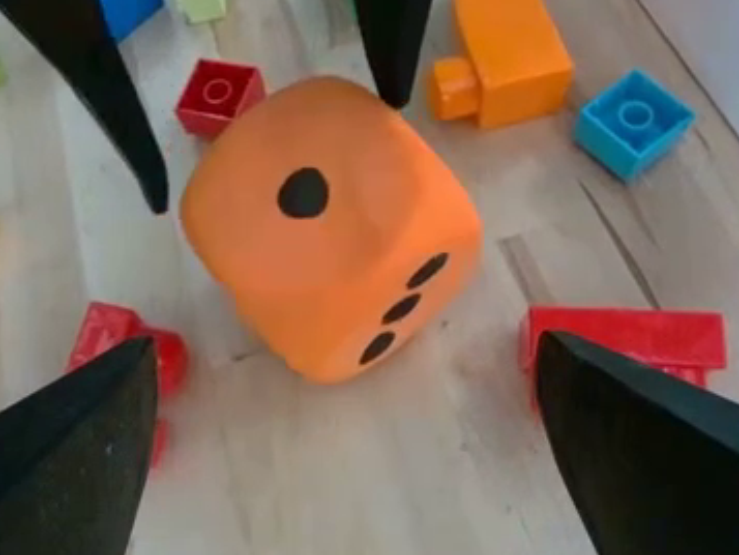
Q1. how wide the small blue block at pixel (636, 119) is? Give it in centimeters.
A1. 3.8cm

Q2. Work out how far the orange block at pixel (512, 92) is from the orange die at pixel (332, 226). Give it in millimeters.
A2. 127mm

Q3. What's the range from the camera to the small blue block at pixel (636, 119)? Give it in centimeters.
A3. 27.9cm

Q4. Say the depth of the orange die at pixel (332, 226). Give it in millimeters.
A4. 207mm

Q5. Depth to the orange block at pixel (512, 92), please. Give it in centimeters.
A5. 28.5cm

